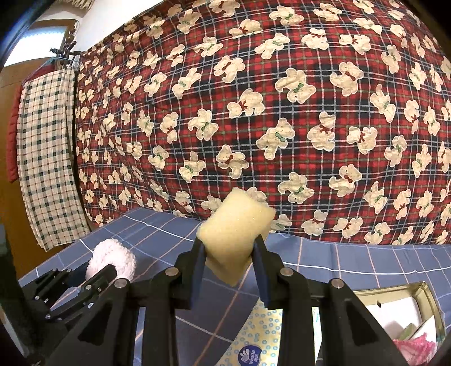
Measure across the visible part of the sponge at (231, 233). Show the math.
Physical size ≈ 6.1 cm
Opposite edges: (210, 268), (253, 199)
Apparent size = √((253 − 210)² + (268 − 199)²) = 81 px
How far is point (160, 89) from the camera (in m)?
0.35
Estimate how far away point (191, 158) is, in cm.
39.5
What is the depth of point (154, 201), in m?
0.55
